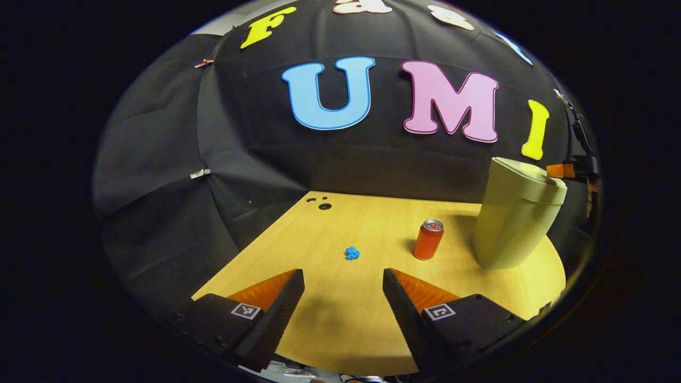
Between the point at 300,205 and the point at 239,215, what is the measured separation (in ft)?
1.131

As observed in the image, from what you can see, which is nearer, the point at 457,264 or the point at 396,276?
the point at 396,276

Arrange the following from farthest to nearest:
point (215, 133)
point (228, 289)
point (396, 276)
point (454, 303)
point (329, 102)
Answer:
point (215, 133)
point (329, 102)
point (228, 289)
point (396, 276)
point (454, 303)

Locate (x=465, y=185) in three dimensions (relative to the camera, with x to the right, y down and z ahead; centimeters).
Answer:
(48.3, -4.9, 53.1)

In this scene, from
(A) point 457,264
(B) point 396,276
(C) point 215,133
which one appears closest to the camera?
(B) point 396,276

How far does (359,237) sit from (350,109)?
0.476 meters

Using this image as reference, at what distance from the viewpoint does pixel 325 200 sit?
2.471 feet

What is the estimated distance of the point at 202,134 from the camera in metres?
0.524

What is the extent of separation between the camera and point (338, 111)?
51.8cm

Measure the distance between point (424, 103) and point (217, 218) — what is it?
0.999 metres

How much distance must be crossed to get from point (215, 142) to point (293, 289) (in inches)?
31.35

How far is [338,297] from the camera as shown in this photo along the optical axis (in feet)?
0.992

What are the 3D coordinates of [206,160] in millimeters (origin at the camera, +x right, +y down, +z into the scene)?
(-604, -185, 573)

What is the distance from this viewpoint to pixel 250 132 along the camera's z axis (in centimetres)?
64.5

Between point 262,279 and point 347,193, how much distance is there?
54.6cm

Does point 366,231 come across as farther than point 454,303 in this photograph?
Yes

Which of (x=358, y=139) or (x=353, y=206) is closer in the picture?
(x=358, y=139)

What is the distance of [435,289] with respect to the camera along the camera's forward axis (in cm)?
9.5

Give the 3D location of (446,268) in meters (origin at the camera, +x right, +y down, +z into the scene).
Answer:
(0.268, 0.207, 0.333)

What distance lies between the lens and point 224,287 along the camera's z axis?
0.965 feet

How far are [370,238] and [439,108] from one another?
52.3 cm

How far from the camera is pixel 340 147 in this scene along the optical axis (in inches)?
24.12

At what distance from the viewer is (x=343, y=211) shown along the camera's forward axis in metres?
0.655
